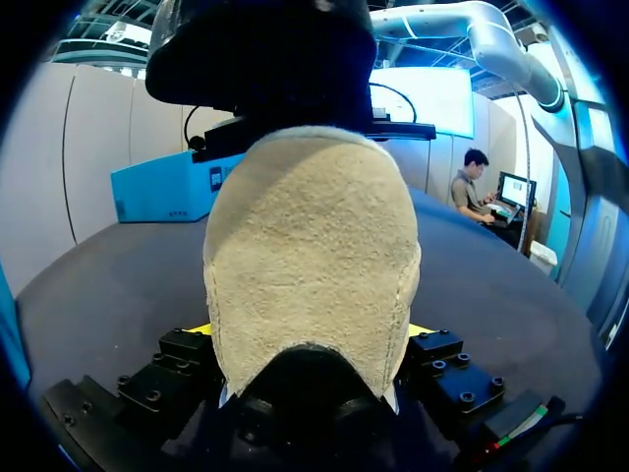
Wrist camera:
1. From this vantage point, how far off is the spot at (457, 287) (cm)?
~18.1 cm
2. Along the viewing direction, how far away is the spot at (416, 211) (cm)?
~45.9 cm
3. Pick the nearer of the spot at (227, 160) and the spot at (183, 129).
the spot at (227, 160)
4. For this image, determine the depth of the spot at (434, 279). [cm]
~19.8 cm
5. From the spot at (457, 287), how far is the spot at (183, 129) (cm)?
~281.9 cm
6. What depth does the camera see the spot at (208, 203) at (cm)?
~41.0 cm
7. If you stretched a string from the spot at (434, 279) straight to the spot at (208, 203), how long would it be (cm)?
~43.7 cm
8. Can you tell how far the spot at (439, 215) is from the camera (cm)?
~43.4 cm
